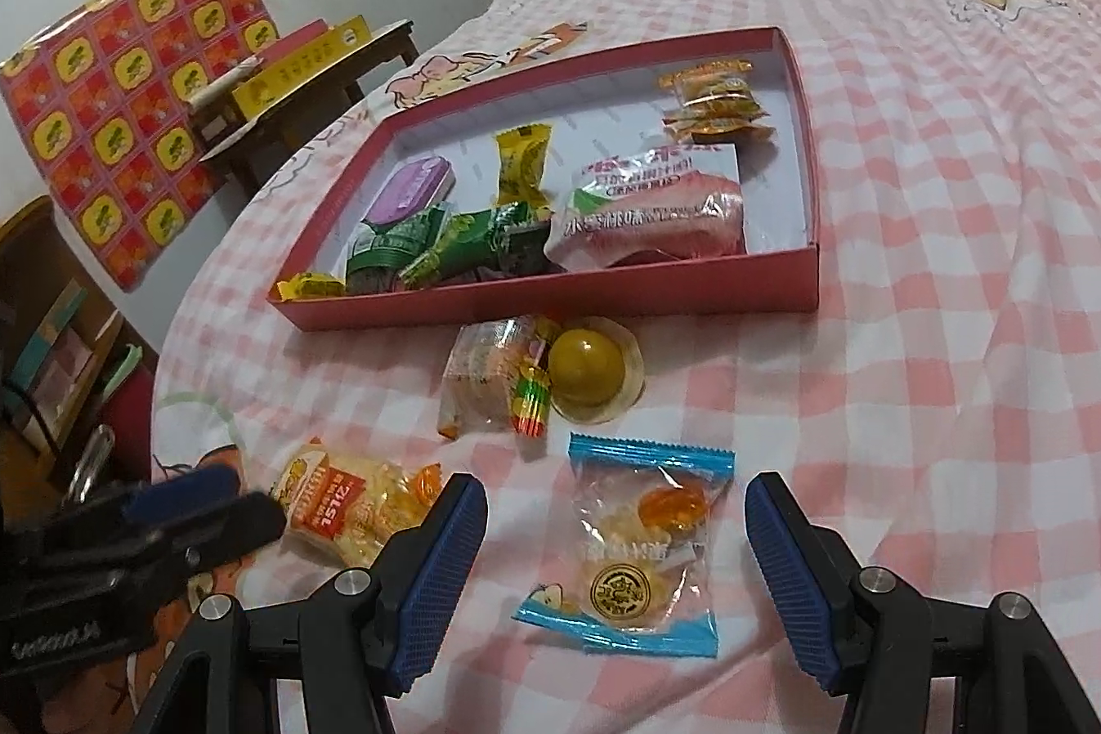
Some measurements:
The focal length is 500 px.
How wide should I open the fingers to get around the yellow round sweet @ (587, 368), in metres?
~0.026 m
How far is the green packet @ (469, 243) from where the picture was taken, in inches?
~7.2 in
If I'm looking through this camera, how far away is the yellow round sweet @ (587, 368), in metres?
~0.168 m
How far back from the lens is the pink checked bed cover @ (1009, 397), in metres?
~0.110 m
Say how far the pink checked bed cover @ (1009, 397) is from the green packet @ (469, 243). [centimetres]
~19.0 cm
